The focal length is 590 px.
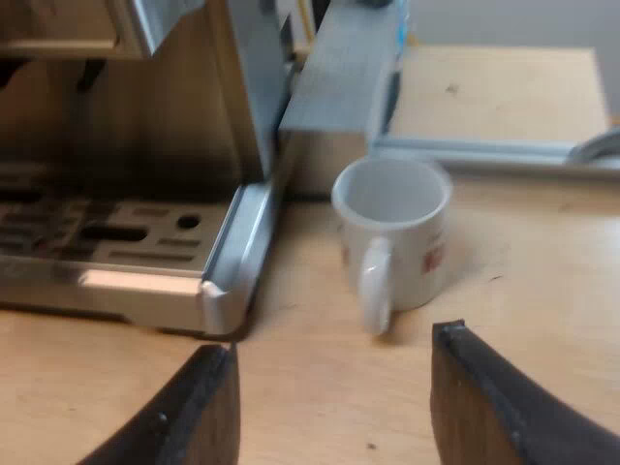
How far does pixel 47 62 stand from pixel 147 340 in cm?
22.3

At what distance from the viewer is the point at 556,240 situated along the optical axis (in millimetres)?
472

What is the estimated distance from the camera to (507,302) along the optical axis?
1.427 ft

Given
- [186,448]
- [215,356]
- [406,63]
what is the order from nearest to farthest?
[186,448]
[215,356]
[406,63]

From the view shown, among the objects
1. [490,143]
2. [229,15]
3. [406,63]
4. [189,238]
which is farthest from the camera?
[406,63]

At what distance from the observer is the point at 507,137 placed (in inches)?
23.25

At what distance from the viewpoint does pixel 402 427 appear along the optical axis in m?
0.376

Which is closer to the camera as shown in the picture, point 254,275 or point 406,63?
point 254,275

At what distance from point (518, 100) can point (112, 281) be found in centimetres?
45.5

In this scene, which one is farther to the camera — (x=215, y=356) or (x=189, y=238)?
(x=189, y=238)

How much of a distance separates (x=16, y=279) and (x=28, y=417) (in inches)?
3.92

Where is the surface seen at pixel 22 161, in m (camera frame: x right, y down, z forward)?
(-0.262, -0.073, 0.529)

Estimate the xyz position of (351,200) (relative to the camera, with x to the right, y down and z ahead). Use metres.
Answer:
(0.023, -0.031, 0.420)

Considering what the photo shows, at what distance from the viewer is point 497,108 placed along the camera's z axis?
24.76 inches

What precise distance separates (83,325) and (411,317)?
0.826 feet

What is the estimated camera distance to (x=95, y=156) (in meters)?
0.510

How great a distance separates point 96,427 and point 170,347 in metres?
0.073

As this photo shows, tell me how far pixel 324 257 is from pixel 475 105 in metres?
0.272

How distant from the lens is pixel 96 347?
44.7cm

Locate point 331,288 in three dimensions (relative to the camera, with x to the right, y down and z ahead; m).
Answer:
(0.010, 0.035, 0.464)

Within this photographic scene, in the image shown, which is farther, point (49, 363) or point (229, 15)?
point (49, 363)

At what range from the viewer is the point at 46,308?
0.477m

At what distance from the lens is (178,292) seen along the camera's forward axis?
1.348ft
